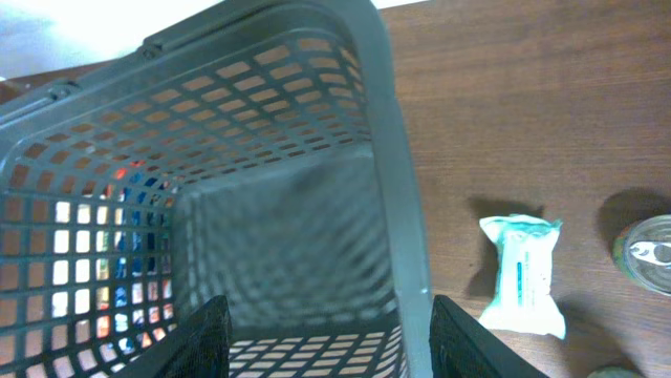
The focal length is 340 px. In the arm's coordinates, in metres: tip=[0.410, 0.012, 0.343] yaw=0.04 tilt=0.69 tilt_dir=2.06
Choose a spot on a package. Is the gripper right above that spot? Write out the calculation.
Package: pixel (522, 311)
Going straight down, the gripper lands at: (430, 266)
Offset right in the image: about 0.092 m
Offset up in the image: about -0.043 m
Image right, in the arm's axes = (cos(yaw), sin(yaw)) = (cos(0.04), sin(0.04)) = (0.999, 0.040)
Image up, in the arm's axes = (-sin(yaw), cos(yaw)) = (-0.040, 0.999)
Move = offset right * image right + offset up * image up = 0.092 * (0.999, 0.040) + (-0.043) * (-0.040, 0.999) = (0.094, -0.039) m
Goal = tip + move = (0.410, 0.012) + (0.094, -0.039) = (0.504, -0.027) m
Length of the move = sqrt(0.094^2 + (-0.039)^2) = 0.102 m
Lined up (within 0.02 m)? 0.102 >= 0.02, so no
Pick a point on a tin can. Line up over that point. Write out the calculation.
Tin can: pixel (642, 247)
Going straight down, the gripper lands at: (430, 266)
Offset right in the image: about 0.200 m
Offset up in the image: about 0.022 m
Image right, in the arm's axes = (cos(yaw), sin(yaw)) = (cos(0.04), sin(0.04)) = (0.999, 0.040)
Image up, in the arm's axes = (-sin(yaw), cos(yaw)) = (-0.040, 0.999)
Move = offset right * image right + offset up * image up = 0.200 * (0.999, 0.040) + 0.022 * (-0.040, 0.999) = (0.199, 0.030) m
Goal = tip + move = (0.410, 0.012) + (0.199, 0.030) = (0.609, 0.042) m
Length of the move = sqrt(0.199^2 + 0.030^2) = 0.201 m
Lined up to begin with (within 0.02 m)? 0.201 >= 0.02, so no
